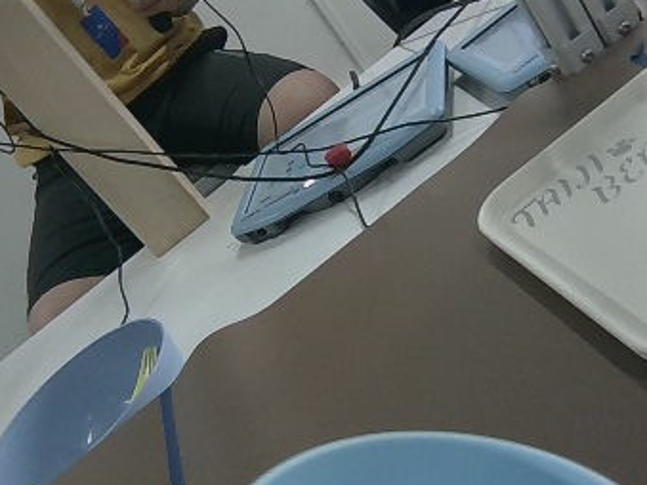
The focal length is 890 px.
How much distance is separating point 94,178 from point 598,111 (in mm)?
806

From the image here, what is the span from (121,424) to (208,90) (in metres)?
0.90

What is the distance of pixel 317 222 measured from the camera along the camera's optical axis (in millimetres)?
981

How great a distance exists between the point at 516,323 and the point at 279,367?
0.583 ft

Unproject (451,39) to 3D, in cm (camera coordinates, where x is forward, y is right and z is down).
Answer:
(112.0, 16.3, -25.9)

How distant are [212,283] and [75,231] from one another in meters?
0.50

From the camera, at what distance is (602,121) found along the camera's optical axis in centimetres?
53.4

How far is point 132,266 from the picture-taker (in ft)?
4.20

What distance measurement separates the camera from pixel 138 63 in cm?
157.7

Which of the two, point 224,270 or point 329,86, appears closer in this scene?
point 224,270

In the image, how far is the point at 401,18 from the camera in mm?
1481

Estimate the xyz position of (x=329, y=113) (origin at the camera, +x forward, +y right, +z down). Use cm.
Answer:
(114.9, 0.8, -16.7)

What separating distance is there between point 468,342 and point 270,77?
1.01 metres

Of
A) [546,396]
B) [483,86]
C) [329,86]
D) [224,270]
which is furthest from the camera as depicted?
[329,86]

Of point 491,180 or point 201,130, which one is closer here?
point 491,180

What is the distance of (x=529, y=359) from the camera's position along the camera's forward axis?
0.42 metres

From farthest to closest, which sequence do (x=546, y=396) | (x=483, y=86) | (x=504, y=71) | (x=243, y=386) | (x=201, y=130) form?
(x=201, y=130) > (x=483, y=86) > (x=504, y=71) > (x=243, y=386) > (x=546, y=396)

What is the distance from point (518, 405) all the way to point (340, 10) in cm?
223.3

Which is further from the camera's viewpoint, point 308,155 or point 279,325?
point 308,155

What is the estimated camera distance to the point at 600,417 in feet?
1.21

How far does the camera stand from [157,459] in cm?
58.1

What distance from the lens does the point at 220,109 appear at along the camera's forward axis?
4.717ft

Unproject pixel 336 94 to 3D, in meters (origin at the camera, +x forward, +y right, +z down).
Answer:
(1.344, 0.020, -0.225)
